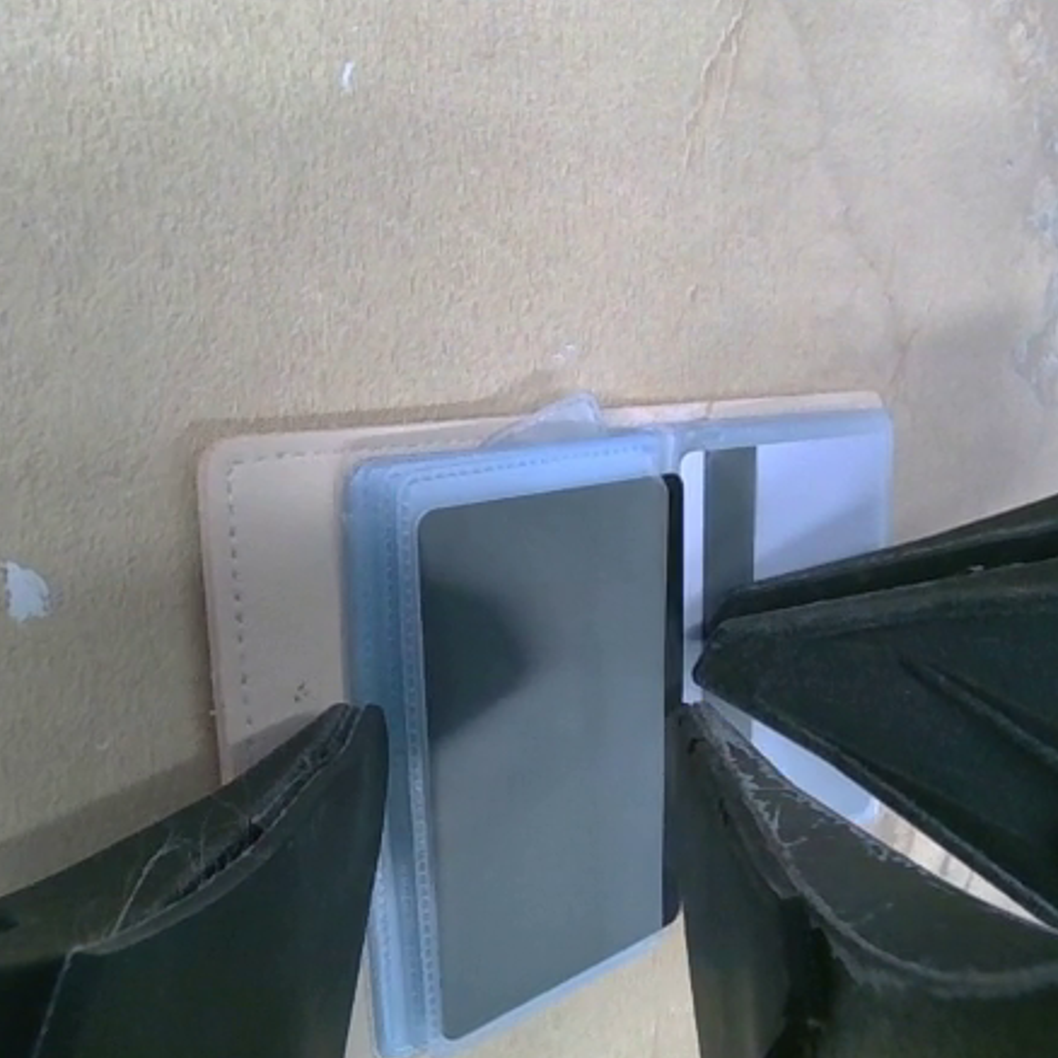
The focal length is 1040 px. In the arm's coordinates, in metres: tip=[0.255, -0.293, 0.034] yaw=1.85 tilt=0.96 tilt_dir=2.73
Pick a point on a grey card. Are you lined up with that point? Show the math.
Grey card: pixel (547, 566)
Spot straight below the gripper: (462, 705)
Offset right in the image ≈ 0.016 m
Offset up in the image ≈ 0.020 m
Image right, in the arm's axes = (cos(yaw), sin(yaw)) = (cos(1.85), sin(1.85)) = (-0.276, 0.961)
Image up, in the arm's axes = (-sin(yaw), cos(yaw)) = (-0.961, -0.276)
Move = offset right * image right + offset up * image up = 0.016 * (-0.276, 0.961) + 0.020 * (-0.961, -0.276) = (-0.024, 0.010) m
Goal = tip + move = (0.255, -0.293) + (-0.024, 0.010) = (0.231, -0.283) m
Length of the move = sqrt((-0.024)^2 + 0.010^2) = 0.026 m
Lined up (within 0.02 m)? 0.026 >= 0.02, so no
